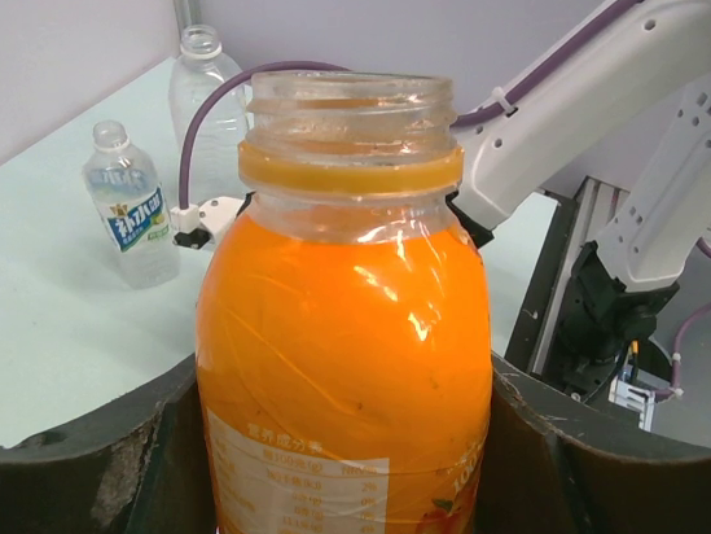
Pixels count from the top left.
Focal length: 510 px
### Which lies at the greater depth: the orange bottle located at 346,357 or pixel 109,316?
Pixel 109,316.

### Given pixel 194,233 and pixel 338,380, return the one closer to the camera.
Pixel 338,380.

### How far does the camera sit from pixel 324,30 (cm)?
Approx. 82.3 centimeters.

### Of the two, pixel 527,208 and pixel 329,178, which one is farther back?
Pixel 527,208.

